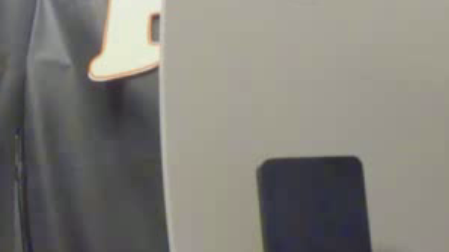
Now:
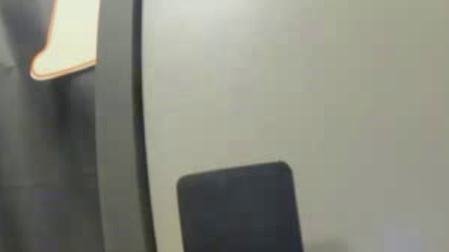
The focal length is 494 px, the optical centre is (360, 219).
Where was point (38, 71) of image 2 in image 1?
[95, 73]
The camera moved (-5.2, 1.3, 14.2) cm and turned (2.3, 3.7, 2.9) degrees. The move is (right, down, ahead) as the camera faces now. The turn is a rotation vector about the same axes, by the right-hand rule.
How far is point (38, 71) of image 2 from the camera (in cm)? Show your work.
In image 1: (95, 73)
Lens distortion: too large to triangulate
Depth ≈ 64.4 cm
